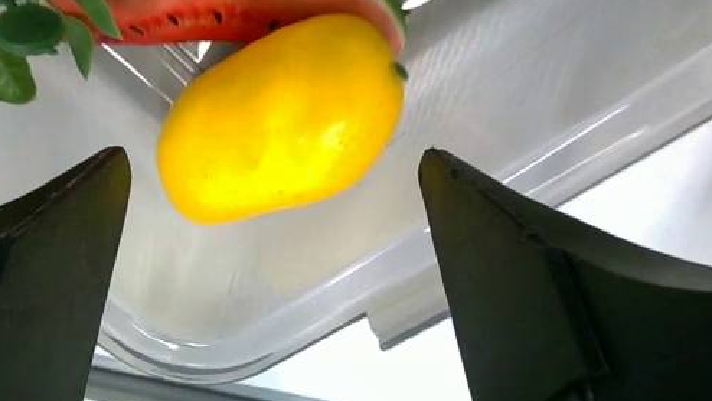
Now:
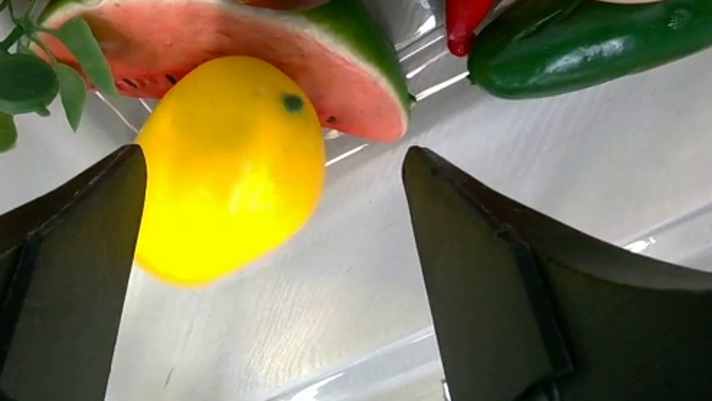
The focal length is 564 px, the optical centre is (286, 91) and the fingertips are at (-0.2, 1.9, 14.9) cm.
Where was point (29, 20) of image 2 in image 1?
out of view
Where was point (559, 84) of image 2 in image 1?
out of view
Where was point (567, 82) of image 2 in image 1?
out of view
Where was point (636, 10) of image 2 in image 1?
out of view
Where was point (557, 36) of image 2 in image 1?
out of view
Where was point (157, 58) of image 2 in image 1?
out of view
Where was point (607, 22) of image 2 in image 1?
out of view
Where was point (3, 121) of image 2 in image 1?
[21, 74]
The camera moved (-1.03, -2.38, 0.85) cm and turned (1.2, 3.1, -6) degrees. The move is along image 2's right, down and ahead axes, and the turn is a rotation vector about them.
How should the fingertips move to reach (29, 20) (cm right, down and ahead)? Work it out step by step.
Same point in image 1: out of view, so can't triangulate
Estimated depth ~ 19.0 cm
Right of the camera = (x - centre x) * depth / focal length = (29 - 286) * 19.0 / 564 = -8.7 cm
Down from the camera = (y - centre y) * depth / focal length = (20 - 91) * 19.0 / 564 = -2.4 cm
Offset = (right, down, depth) - fingertips = (-8.7, -2.4, 19.0) - (-0.2, 1.9, 14.9) = (-8.5, -4.3, 4.1) cm
Would closing now pinch that exact spot? no
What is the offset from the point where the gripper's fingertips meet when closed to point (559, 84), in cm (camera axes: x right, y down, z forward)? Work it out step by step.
Same point in image 1: out of view, so can't triangulate
Estimated depth ~ 18.0 cm
Right of the camera = (x - centre x) * depth / focal length = (559 - 286) * 18.0 / 564 = 8.7 cm
Down from the camera = (y - centre y) * depth / focal length = (84 - 91) * 18.0 / 564 = -0.2 cm
Offset = (right, down, depth) - fingertips = (8.7, -0.2, 18.0) - (-0.2, 1.9, 14.9) = (8.9, -2.1, 3.1) cm
Would closing now pinch that exact spot? no
